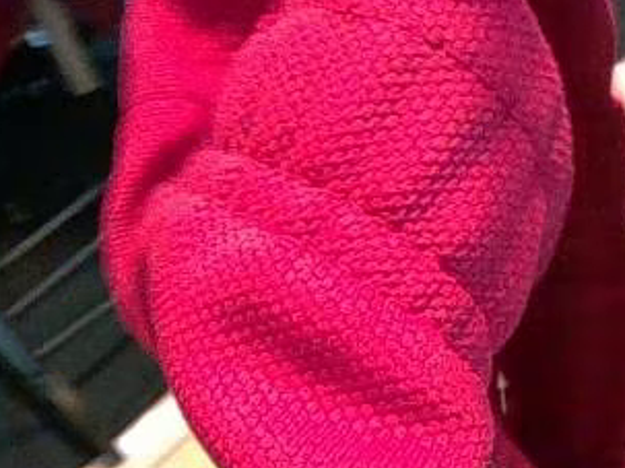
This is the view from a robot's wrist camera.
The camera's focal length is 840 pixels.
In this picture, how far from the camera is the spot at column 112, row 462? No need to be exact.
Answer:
about 46 inches
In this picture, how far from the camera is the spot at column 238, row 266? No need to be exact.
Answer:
about 3 inches
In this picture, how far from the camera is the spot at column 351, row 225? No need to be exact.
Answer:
about 3 inches
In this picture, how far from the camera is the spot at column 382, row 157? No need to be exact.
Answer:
about 3 inches
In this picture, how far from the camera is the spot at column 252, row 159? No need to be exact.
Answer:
about 3 inches
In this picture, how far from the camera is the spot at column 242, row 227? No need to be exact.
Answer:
about 3 inches
